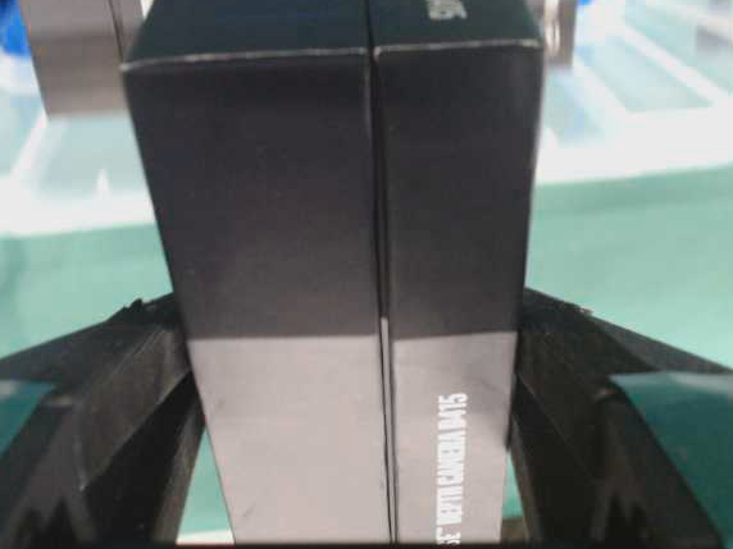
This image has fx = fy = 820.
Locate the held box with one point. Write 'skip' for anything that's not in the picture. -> (332, 286)
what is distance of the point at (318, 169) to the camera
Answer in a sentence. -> It's roughly 10.7 cm from the lens.
